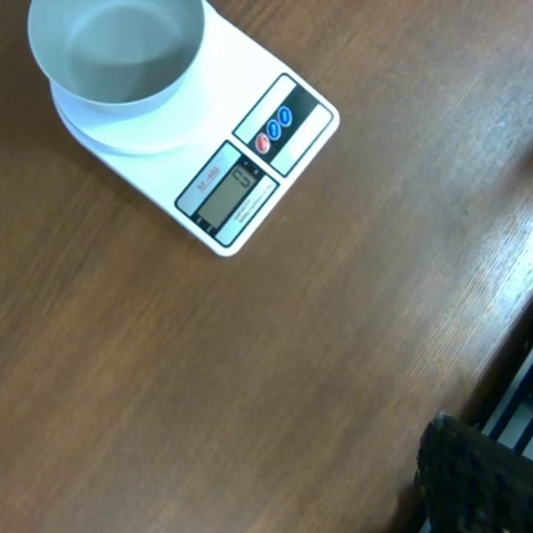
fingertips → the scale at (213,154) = 0.308m
